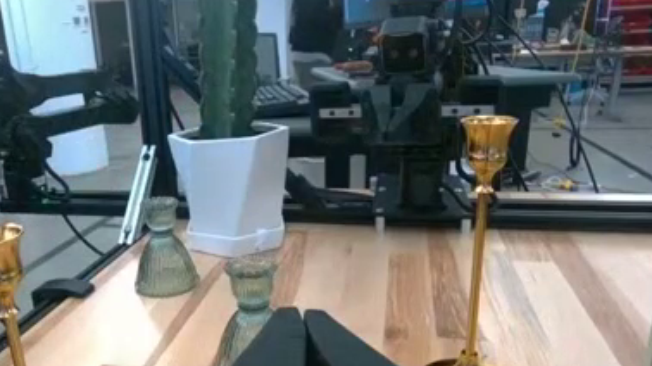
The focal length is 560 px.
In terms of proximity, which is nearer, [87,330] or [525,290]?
[87,330]

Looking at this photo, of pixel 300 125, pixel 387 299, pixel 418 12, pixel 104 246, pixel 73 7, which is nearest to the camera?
pixel 387 299

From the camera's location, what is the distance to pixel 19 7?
3533 mm

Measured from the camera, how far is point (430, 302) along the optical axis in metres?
0.551

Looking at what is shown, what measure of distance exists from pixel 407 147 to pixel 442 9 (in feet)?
0.580

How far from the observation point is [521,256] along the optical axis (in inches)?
26.32

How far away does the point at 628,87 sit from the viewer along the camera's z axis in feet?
15.498

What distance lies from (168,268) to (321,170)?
0.631 m

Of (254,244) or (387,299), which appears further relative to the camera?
(254,244)

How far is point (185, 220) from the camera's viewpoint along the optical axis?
0.792 metres

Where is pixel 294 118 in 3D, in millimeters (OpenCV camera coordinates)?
(-75, -140, 1265)

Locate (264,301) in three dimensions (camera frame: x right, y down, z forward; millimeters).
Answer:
(-44, 85, 395)

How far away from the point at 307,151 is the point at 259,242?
0.506 meters

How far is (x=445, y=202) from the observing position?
775 mm

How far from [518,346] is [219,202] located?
346 mm

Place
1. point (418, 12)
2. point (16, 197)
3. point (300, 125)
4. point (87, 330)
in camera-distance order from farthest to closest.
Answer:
point (300, 125) > point (16, 197) > point (418, 12) > point (87, 330)

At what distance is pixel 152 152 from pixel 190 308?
12.42 inches

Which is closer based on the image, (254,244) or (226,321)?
(226,321)

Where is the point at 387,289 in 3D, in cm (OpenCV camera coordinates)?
(6.0, 10.8, 57.6)

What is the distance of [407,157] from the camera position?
0.750 metres

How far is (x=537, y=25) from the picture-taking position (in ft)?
15.045

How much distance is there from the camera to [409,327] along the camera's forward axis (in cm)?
50.0

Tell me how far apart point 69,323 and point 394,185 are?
49.0 centimetres
